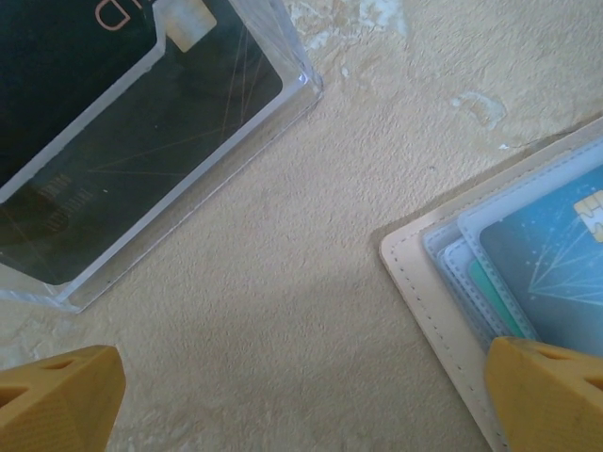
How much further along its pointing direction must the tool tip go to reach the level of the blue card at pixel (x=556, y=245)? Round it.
about 1 cm
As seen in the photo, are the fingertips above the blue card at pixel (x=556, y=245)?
no
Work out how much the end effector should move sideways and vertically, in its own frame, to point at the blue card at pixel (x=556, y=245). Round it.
6 cm to the right and 3 cm up
